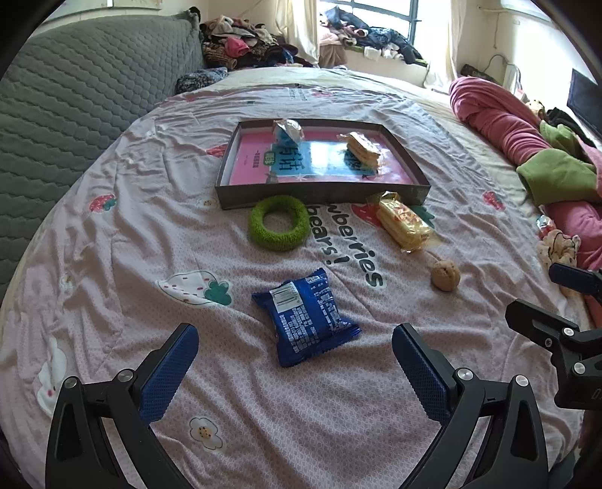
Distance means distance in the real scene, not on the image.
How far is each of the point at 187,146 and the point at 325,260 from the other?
379 mm

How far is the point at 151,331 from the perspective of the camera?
181 mm

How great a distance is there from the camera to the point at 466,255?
242 mm

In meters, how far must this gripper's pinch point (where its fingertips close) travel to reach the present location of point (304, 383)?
0.07

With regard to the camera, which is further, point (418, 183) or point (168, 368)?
point (418, 183)

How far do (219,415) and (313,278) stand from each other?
0.14 meters

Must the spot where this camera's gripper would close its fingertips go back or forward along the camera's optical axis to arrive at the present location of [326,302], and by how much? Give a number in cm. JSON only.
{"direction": "forward", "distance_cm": 5.7}

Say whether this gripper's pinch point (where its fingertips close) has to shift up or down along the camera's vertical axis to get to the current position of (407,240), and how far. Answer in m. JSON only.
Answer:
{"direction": "up", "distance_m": 0.054}

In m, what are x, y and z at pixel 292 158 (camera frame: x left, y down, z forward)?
(0.008, -0.167, 0.368)

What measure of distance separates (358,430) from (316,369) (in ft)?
0.20

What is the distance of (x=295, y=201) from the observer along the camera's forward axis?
280 mm

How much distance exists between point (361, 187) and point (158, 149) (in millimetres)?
435

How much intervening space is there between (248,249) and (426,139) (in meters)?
0.52

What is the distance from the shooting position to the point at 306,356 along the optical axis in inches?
6.93

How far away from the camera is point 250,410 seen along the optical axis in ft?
0.48

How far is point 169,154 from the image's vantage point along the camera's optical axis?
15.43 inches

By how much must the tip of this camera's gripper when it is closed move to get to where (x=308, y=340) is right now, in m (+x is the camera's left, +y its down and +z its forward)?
(-0.009, 0.030, 0.044)

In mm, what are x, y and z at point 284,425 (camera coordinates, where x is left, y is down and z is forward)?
(9, 123, 138)

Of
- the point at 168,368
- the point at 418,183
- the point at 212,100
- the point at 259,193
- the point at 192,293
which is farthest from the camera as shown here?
the point at 212,100

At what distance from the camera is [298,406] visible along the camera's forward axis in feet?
0.49

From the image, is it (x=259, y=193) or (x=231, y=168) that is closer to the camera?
(x=259, y=193)

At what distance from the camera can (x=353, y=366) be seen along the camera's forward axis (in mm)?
169

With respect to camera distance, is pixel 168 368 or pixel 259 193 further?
pixel 259 193

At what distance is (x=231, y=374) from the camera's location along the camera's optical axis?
166mm

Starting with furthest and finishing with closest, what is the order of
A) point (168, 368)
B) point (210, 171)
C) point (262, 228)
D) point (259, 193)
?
point (210, 171)
point (259, 193)
point (262, 228)
point (168, 368)

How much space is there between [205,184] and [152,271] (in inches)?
6.77

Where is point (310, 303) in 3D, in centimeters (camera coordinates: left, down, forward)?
(-1.0, 3.7, 18.8)
